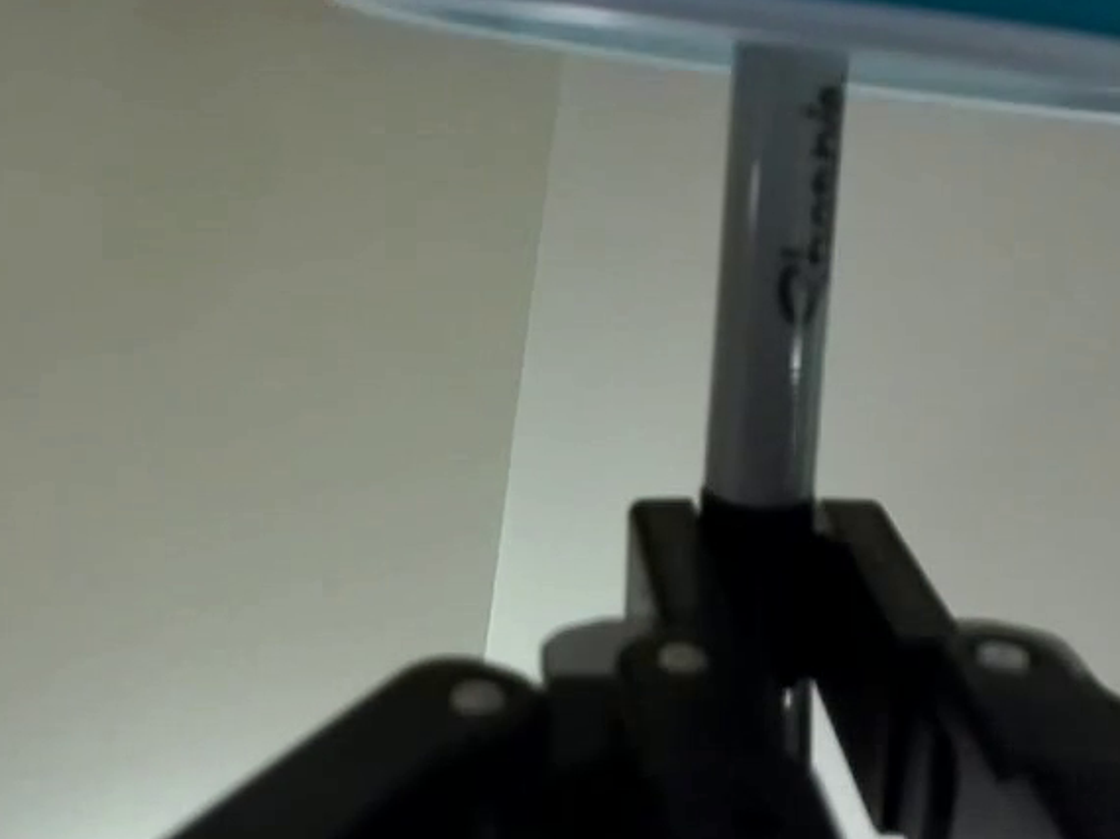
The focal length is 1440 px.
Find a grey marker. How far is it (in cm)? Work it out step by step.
Location: (773, 283)
Opposite edges: (719, 273), (827, 281)
Apparent span = √((827 - 719)² + (281 - 273)²) = 108 px
Real span ≈ 1.1 cm
Distance = focal length · real span / apparent span = 1440 · 1.1 / 108 = 14.7 cm
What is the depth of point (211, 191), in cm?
135.8
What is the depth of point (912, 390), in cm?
130.6
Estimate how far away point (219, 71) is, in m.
1.327
